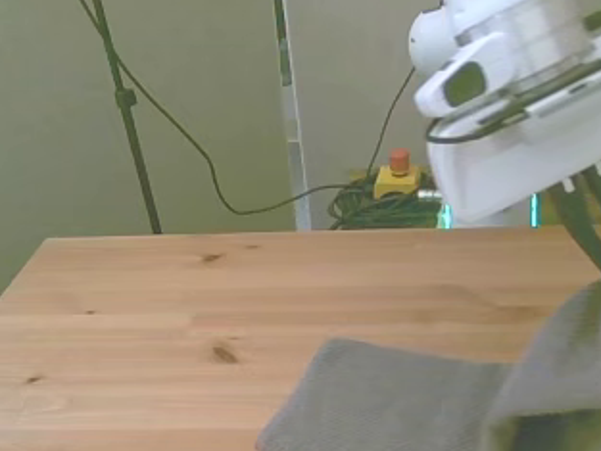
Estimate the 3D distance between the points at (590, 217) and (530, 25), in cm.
14.9
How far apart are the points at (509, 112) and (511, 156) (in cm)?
3.1
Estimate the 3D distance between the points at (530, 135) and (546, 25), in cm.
7.6
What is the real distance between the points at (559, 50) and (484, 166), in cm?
9.2
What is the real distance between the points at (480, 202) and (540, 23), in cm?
12.6
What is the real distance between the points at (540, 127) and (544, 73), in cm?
3.8
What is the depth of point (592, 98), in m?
0.54
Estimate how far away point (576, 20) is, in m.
0.51
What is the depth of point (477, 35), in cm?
51.2
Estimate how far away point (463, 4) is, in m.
0.51
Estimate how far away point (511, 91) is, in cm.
53.3
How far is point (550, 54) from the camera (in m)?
0.50
